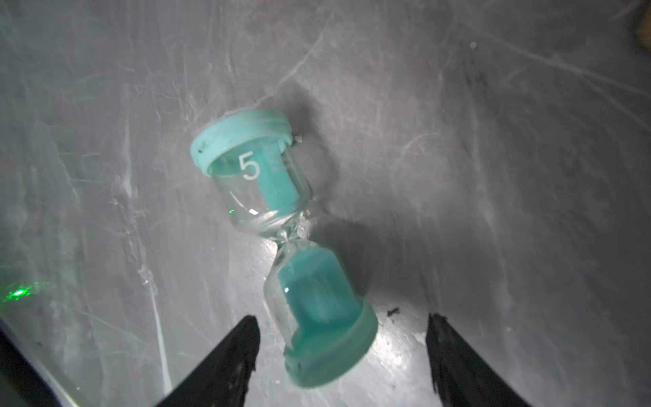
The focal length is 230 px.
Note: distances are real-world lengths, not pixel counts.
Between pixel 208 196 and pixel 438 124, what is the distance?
132 millimetres

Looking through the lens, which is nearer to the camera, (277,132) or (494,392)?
(494,392)

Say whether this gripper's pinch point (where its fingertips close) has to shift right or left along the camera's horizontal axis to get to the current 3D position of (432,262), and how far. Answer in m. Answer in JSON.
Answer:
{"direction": "right", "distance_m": 0.047}

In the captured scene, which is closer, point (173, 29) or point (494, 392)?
point (494, 392)

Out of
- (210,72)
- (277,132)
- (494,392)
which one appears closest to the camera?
(494,392)

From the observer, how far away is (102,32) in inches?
5.57

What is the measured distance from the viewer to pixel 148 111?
13.9 cm

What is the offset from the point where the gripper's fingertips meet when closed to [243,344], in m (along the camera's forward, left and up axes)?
(-0.014, 0.036, 0.003)

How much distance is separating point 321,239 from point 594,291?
0.132m

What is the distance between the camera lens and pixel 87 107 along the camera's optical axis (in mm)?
146

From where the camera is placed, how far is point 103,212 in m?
0.147

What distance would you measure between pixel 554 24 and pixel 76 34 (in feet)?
0.879

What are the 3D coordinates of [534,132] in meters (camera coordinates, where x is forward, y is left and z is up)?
(0.107, -0.096, 0.029)

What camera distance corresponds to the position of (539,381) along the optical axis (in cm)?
11.3

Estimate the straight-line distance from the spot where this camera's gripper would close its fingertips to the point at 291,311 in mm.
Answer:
24

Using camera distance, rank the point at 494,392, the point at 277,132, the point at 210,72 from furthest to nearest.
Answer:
the point at 210,72 > the point at 277,132 > the point at 494,392

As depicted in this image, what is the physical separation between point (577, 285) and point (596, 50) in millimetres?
101

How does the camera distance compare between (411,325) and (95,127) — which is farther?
(95,127)

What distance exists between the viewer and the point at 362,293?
0.406 feet

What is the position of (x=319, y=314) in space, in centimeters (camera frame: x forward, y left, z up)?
(9.9, 0.5, -4.6)

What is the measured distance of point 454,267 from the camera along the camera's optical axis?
116 millimetres

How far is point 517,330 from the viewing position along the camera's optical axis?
11.3cm

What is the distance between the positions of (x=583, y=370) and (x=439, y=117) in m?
0.134

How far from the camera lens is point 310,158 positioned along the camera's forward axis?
12.4cm

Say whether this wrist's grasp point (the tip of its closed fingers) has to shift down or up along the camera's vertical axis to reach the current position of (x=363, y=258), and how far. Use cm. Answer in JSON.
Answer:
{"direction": "up", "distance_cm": 2.1}

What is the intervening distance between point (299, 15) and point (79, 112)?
0.501ft

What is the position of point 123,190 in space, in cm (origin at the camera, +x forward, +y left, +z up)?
(14.4, 13.2, 0.5)
